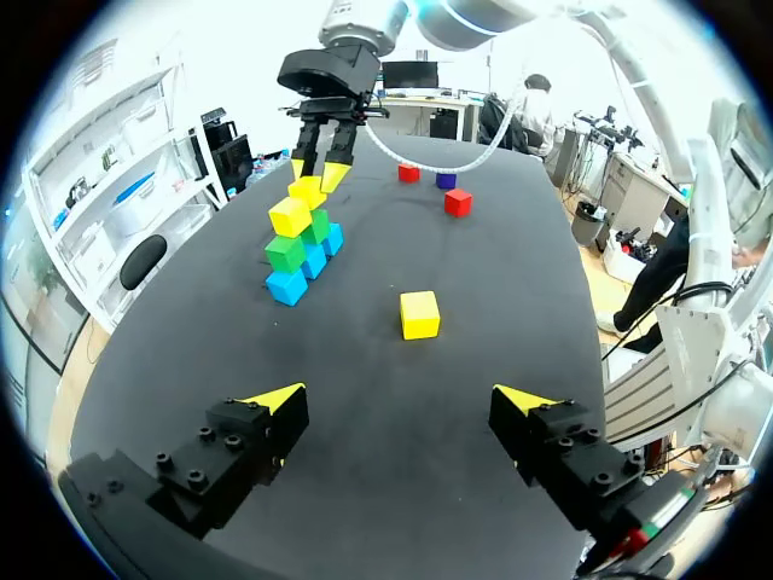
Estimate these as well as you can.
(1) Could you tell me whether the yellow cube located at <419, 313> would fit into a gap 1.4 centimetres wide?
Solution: no
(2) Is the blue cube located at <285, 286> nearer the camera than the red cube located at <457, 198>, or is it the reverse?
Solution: The blue cube is the nearer one.
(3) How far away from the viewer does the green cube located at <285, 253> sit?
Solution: 22.7 centimetres or so.
